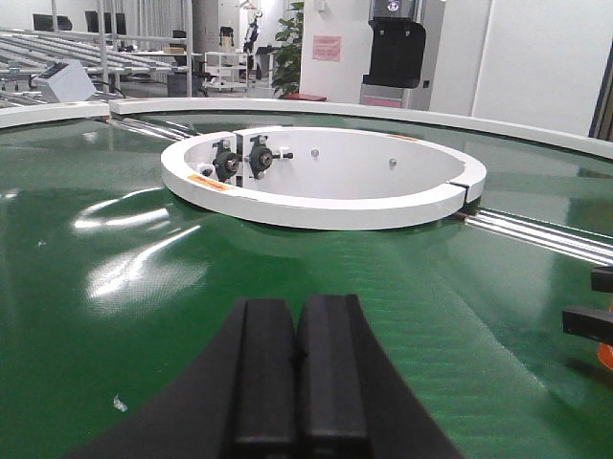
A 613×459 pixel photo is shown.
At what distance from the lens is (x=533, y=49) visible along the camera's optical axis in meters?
3.117

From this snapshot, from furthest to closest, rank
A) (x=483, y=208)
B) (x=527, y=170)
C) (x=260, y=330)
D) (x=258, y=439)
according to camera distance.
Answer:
(x=527, y=170)
(x=483, y=208)
(x=260, y=330)
(x=258, y=439)

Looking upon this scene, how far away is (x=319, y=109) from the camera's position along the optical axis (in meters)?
1.644

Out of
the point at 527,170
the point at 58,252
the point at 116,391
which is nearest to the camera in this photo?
the point at 116,391

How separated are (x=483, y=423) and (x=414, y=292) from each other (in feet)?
0.588

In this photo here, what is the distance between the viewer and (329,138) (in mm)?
1164

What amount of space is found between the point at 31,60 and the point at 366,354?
2340 millimetres

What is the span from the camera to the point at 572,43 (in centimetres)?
298.8

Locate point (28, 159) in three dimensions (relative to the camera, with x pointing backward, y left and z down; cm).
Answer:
(-89.0, 50.5, -9.1)

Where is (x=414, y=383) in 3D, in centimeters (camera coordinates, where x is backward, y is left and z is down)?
(-36.6, -9.1, 13.7)

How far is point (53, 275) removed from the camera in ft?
1.584

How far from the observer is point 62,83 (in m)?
1.617

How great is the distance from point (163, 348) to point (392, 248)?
1.058 ft

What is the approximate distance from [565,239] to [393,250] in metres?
0.269

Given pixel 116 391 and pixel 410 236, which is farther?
pixel 410 236

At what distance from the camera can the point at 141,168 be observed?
87.2cm

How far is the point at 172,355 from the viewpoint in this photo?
0.377 m

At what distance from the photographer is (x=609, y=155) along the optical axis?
1.201m

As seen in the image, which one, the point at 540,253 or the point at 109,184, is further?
the point at 109,184

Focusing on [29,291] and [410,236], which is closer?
[29,291]

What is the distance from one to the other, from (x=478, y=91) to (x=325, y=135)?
260.3 cm

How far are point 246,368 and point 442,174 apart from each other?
946 millimetres

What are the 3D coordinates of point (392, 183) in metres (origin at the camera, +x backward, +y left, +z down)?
(-1.130, -0.229, -0.059)
